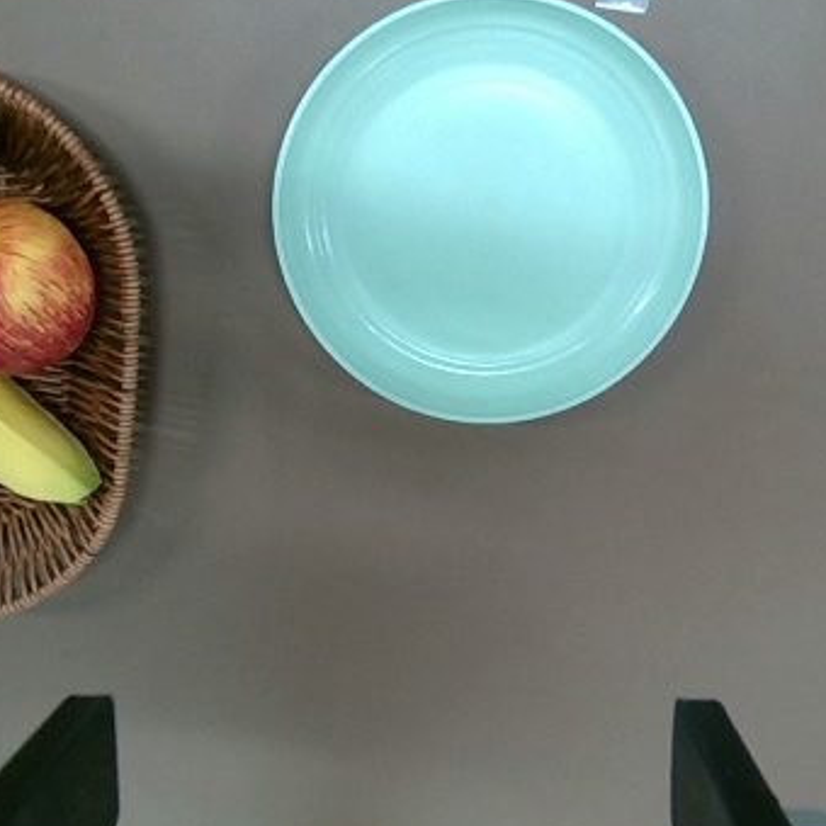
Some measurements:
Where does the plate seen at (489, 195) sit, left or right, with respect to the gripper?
That's right.
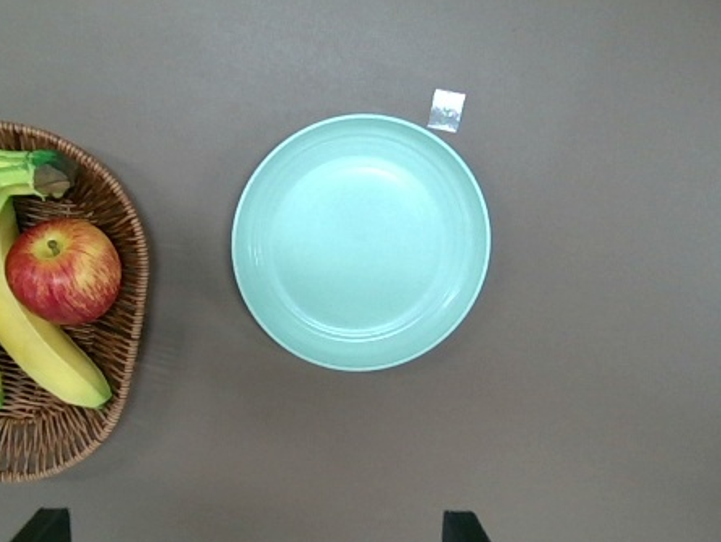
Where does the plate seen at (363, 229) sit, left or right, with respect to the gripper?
That's right.
